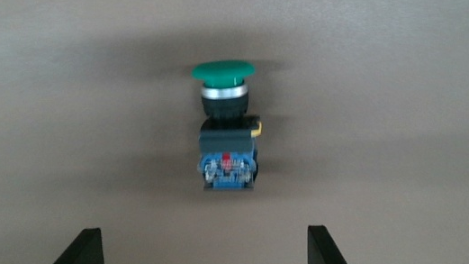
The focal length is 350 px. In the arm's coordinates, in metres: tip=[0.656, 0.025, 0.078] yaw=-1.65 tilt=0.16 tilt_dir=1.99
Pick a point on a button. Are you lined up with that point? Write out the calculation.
Button: at (226, 127)
Spot straight below the gripper: (221, 188)
Error right in the image ~ 0.003 m
Error up in the image ~ 0.038 m
Image right, in the arm's axes = (cos(yaw), sin(yaw)) = (cos(-1.65), sin(-1.65)) = (-0.079, -0.997)
Image up, in the arm's axes = (-sin(yaw), cos(yaw)) = (0.997, -0.079)
Move = error right * image right + error up * image up = 0.003 * (-0.079, -0.997) + 0.038 * (0.997, -0.079) = (0.038, -0.006) m
New position = tip + move = (0.656, 0.025) + (0.038, -0.006) = (0.694, 0.019) m
Distance to move = sqrt(0.038**2 + (-0.006)**2) = 0.038 m
Lined up (within 0.02 m)? 0.038 >= 0.02, so no
